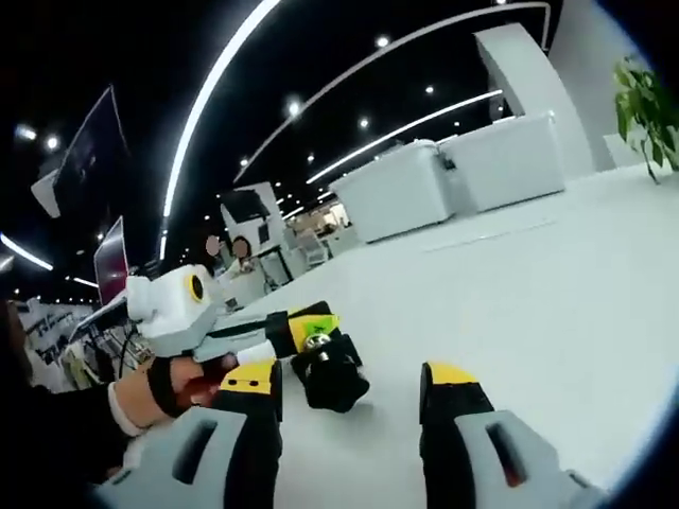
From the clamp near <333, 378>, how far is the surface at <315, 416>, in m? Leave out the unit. 0.042
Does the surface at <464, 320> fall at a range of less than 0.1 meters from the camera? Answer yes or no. no
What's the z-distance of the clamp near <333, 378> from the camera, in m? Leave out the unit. 0.111
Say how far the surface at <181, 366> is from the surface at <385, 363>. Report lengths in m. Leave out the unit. 0.172
